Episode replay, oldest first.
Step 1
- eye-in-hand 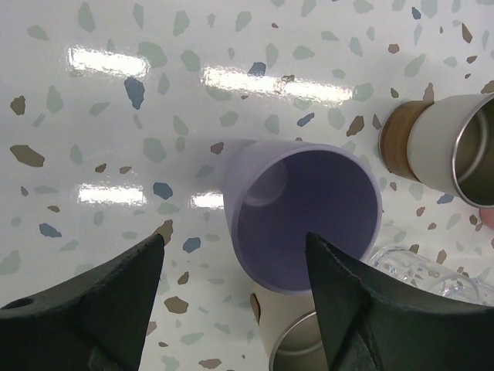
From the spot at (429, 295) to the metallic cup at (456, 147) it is 14.1 cm.
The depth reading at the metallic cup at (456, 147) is 18.1 cm.
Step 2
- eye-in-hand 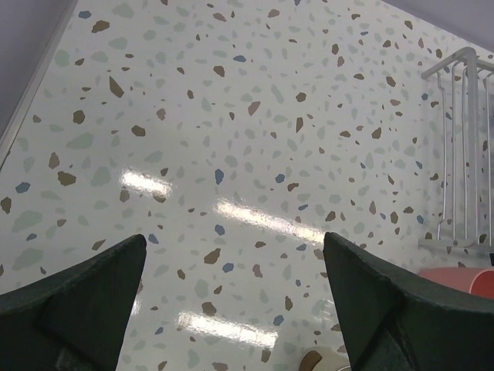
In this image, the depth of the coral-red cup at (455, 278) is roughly 39.1 cm.
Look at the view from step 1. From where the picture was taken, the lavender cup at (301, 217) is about 21.5 cm away.
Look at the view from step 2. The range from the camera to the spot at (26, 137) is 37.0 cm.
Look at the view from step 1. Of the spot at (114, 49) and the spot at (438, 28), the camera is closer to the spot at (114, 49).
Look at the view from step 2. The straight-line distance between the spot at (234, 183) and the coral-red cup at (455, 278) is 32.0 cm.
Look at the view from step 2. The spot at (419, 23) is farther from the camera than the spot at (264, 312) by 14.4 cm.
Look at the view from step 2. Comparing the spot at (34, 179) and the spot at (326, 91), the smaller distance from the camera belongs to the spot at (34, 179).
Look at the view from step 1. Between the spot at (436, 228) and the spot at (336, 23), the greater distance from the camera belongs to the spot at (436, 228).
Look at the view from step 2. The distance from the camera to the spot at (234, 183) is 42.3 cm.
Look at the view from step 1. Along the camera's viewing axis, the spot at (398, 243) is 29.7 cm out.
